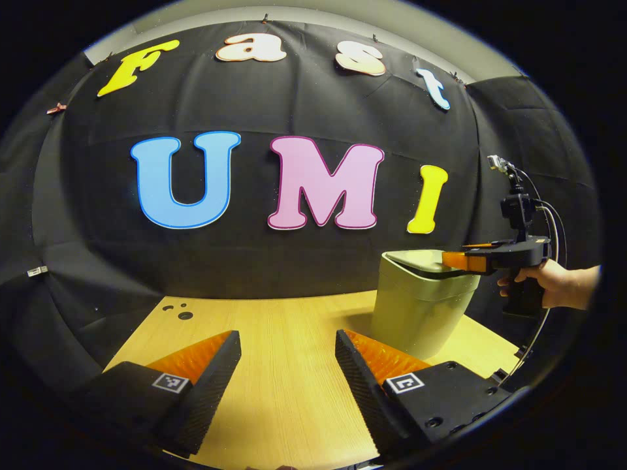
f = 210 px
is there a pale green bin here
Yep.
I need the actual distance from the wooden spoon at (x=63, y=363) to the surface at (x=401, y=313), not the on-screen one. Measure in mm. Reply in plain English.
There isn't a wooden spoon in this view.
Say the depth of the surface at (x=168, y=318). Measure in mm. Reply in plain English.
522 mm, roughly.
